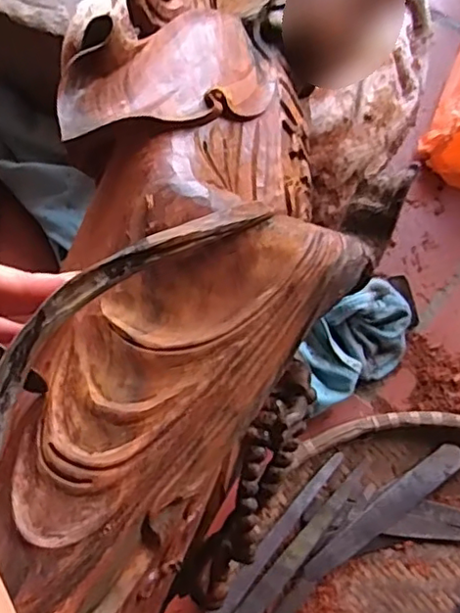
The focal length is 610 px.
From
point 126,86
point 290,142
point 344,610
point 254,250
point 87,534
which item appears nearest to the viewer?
point 87,534

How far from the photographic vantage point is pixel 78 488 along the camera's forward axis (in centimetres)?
23.7

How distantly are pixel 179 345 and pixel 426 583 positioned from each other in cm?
34.7

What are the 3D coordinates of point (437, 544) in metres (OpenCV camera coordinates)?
(0.161, 0.190, 0.495)

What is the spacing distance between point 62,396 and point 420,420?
0.336 m

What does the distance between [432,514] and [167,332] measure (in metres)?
0.340

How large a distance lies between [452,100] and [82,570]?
0.592 meters

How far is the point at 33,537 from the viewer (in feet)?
0.750

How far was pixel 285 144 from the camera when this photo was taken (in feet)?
1.061

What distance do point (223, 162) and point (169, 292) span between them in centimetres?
7.4

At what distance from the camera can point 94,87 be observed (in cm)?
30.0

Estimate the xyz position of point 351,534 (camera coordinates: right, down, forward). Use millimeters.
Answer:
(93, 178, 480)

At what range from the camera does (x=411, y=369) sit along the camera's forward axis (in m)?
0.552

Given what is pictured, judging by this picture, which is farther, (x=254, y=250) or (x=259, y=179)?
(x=259, y=179)

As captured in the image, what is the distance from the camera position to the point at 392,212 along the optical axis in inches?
11.93

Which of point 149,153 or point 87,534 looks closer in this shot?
point 87,534

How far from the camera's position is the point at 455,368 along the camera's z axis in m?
0.556

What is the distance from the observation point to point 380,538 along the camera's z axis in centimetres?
48.7

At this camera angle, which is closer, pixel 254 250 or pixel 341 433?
pixel 254 250

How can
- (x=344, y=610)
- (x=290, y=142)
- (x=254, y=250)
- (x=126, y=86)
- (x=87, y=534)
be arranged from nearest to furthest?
(x=87, y=534)
(x=254, y=250)
(x=126, y=86)
(x=290, y=142)
(x=344, y=610)

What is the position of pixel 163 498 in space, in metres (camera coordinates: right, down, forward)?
(-0.028, 0.080, 0.246)

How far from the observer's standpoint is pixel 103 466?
241 mm

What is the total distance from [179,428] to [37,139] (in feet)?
1.301
